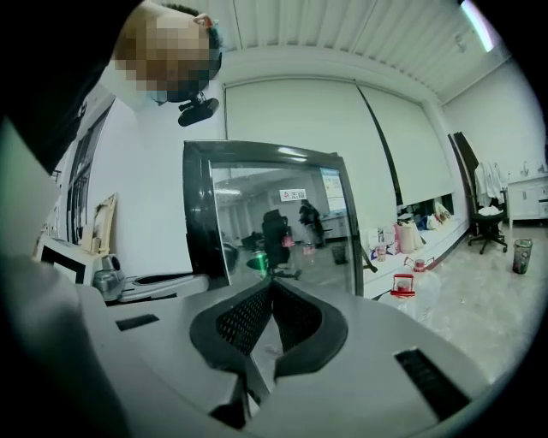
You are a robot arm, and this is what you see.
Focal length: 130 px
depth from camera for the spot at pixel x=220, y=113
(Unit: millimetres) The scene depth at the spot at pixel x=220, y=113 is 1077 millimeters.
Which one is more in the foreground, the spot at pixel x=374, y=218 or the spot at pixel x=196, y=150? Of the spot at pixel x=374, y=218 and the spot at pixel x=196, y=150, the one in front from the camera's view is the spot at pixel x=196, y=150.
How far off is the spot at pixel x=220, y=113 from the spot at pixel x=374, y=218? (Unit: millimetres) distance from the spot at pixel x=374, y=218 to the spot at pixel x=220, y=113 is roughly 1982 millimeters
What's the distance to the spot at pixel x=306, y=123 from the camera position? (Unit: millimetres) Measured from the camera, the spot at pixel x=306, y=123 is 1201 millimeters away.
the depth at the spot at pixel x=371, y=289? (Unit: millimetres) From the viewpoint of this photo, the spot at pixel x=371, y=289 is 1043 millimeters away.
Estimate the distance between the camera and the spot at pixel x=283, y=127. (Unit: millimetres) The spot at pixel x=283, y=127 has a depth from the camera of 1184 millimeters.
